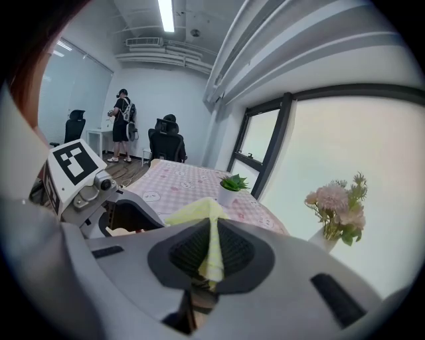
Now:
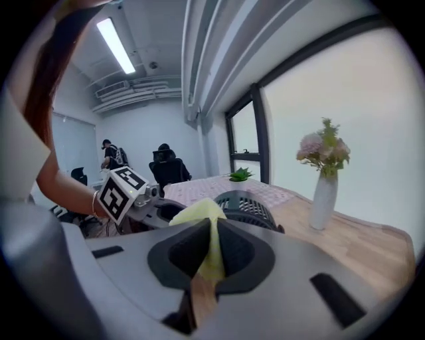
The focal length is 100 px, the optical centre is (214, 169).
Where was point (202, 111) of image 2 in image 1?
[225, 97]
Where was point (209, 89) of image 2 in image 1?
[241, 78]
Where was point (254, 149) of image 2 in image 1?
[259, 157]
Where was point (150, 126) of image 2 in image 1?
[167, 92]
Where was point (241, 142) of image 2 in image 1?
[249, 144]
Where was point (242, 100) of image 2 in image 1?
[270, 104]
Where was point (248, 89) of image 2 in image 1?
[280, 95]
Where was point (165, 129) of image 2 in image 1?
[181, 100]
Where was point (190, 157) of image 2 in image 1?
[193, 137]
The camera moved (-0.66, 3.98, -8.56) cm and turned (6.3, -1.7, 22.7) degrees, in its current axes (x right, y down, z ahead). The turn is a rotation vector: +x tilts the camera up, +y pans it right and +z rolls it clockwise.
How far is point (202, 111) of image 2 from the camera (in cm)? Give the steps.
Same point in image 1: (225, 97)
Lens distortion: too large to triangulate
Estimated depth ~ 216.6 cm
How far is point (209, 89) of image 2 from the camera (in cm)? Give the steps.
Same point in image 1: (241, 78)
Lens distortion: too large to triangulate
Estimated depth ~ 134.4 cm
